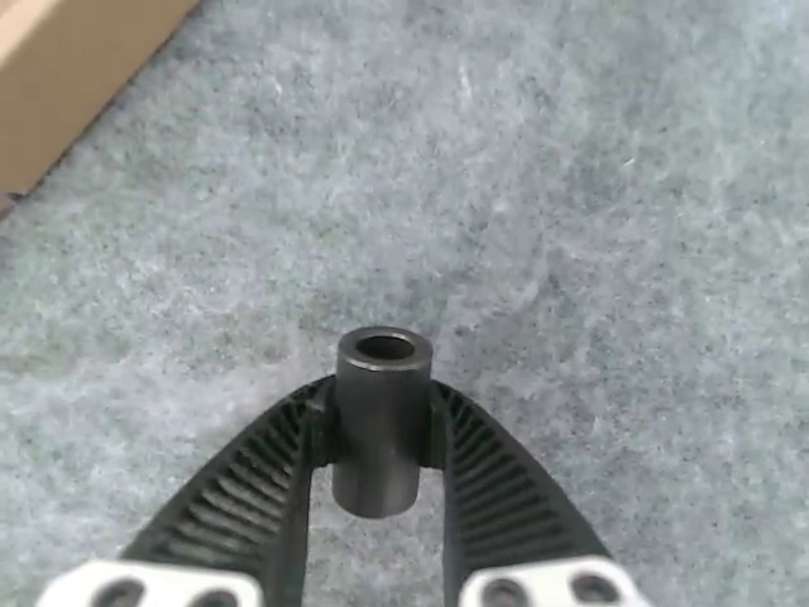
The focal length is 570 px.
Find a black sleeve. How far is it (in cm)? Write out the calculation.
Pixel: (381, 445)
Edges: (379, 518), (384, 327)
Size in pixels = sqrt((384 - 379)^2 + (518 - 327)^2) = 191 px
True size: about 4.1 cm
Distance from the camera = focal length * true size / size in pixels = 570 * 4.1 / 191 = 12.2 cm
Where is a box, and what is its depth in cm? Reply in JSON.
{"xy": [57, 65], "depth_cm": 11.4}
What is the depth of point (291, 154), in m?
0.146
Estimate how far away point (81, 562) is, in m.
0.141
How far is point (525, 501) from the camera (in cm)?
9.1
